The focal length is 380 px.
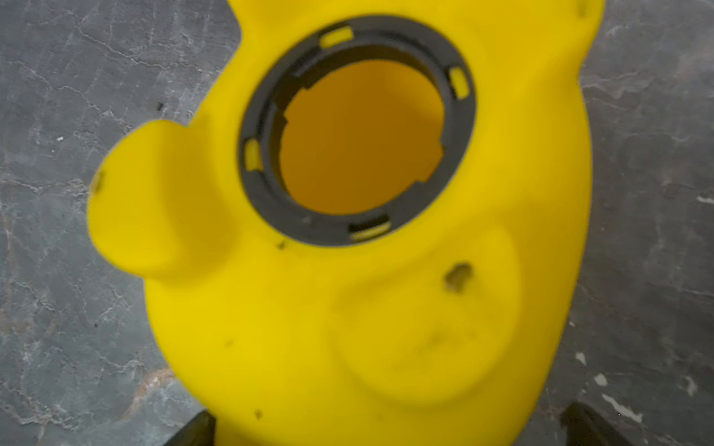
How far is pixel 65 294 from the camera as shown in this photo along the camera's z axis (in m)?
0.216

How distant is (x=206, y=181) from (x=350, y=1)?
45 millimetres

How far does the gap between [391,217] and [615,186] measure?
0.383 ft

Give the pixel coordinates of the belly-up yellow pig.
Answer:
(364, 312)

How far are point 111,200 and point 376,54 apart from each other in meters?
0.055

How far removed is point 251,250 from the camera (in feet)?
0.220

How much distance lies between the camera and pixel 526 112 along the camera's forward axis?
59 mm

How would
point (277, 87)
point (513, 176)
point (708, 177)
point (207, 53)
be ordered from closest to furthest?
point (513, 176) → point (277, 87) → point (708, 177) → point (207, 53)

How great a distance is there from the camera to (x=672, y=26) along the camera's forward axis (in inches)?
5.19

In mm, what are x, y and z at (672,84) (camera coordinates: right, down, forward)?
(119, -49, 130)

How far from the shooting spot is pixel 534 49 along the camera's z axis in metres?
0.058

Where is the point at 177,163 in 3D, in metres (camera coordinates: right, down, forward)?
(-0.032, -0.010, 0.072)

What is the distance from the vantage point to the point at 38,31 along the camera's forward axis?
0.822 feet

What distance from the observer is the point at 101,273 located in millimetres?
210

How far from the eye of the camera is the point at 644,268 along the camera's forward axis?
12.7 cm

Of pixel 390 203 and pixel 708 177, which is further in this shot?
pixel 708 177

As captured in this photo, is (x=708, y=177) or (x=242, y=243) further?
(x=708, y=177)

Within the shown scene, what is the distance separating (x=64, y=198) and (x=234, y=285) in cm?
21.3
